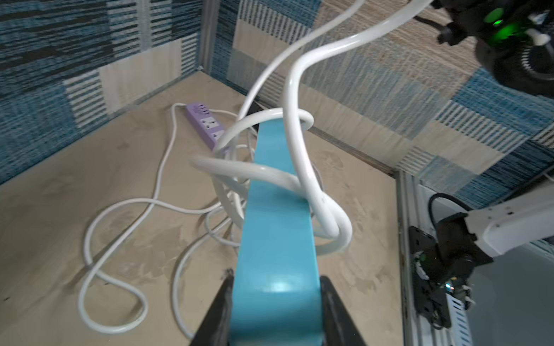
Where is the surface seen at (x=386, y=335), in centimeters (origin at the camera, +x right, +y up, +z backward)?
(19.1, -26.4, -43.9)

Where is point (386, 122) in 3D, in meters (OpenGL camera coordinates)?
(0.322, 0.143, -0.691)

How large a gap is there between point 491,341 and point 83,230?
0.778 m

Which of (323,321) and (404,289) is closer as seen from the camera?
(323,321)

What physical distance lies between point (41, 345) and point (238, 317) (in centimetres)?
37.2

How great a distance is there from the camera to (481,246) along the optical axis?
1.424 feet

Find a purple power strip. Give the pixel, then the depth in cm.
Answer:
(204,122), 56.1 cm

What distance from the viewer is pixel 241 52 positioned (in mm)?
717

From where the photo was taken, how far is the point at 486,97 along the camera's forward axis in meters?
0.573

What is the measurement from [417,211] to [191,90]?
70.3 centimetres

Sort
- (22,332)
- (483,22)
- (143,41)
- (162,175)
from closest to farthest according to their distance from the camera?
(483,22) → (22,332) → (162,175) → (143,41)

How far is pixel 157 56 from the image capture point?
60.1 centimetres

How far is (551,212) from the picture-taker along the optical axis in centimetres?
35.6

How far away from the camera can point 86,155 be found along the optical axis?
1.481 ft

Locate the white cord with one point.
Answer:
(295,99)

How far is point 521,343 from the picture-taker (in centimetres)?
52.5

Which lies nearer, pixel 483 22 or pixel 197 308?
pixel 483 22

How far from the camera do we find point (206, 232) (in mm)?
439

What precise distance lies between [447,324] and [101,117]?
32.31 inches
